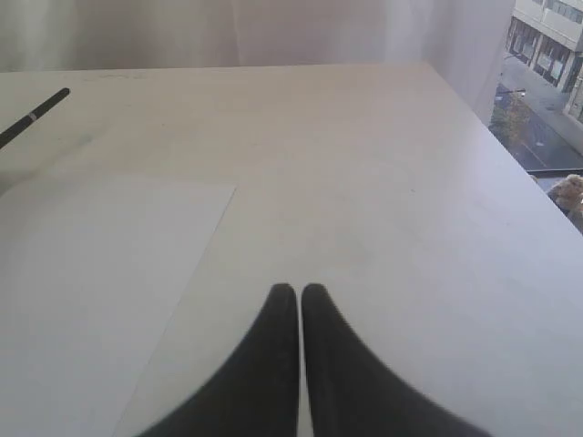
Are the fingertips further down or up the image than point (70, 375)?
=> up
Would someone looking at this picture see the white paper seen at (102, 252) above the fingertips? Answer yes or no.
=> yes
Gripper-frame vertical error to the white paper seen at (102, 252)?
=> down 91 mm
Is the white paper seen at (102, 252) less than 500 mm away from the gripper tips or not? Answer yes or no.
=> yes
